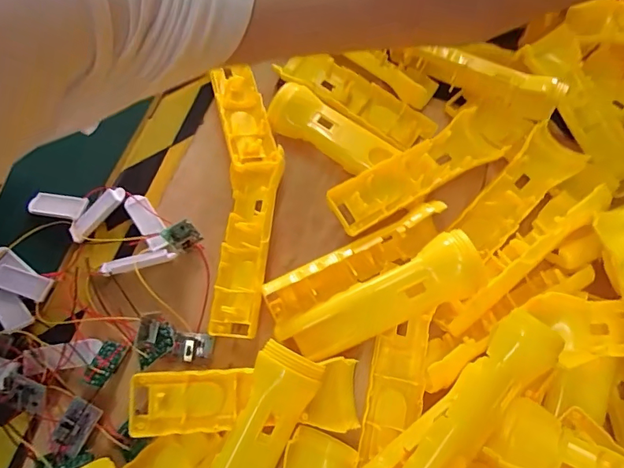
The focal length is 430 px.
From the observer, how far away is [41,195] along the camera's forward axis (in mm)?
396

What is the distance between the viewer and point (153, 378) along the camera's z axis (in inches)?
12.14

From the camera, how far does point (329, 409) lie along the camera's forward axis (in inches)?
12.68

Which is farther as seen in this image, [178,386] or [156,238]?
[156,238]

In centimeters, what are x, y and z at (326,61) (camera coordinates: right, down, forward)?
(1.4, -16.9, 42.4)

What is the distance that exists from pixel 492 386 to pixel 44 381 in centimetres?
32.0

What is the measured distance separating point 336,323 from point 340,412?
0.066m

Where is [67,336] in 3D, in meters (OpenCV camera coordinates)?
(-0.192, 0.080, 0.339)

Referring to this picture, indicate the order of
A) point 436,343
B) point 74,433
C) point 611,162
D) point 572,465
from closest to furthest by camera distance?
1. point 572,465
2. point 74,433
3. point 436,343
4. point 611,162

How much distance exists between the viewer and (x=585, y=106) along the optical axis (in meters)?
0.395

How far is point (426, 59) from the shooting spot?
0.410m

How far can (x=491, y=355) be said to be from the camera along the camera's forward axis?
11.18 inches

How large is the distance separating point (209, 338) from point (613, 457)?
28.8cm

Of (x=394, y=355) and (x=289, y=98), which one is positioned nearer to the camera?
(x=394, y=355)

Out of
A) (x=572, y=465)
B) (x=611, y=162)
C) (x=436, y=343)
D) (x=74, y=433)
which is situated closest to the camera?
(x=572, y=465)

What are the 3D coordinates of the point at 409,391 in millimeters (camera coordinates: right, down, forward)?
(75, 121, 332)

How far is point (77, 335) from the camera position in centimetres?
33.8

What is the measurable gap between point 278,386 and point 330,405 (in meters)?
0.050

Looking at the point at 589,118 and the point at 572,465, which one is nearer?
the point at 572,465

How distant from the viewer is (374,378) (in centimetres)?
33.6

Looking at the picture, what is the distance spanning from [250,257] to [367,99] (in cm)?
19.3

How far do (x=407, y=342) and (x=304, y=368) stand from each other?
9.3 cm

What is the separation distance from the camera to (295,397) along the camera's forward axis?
0.986ft
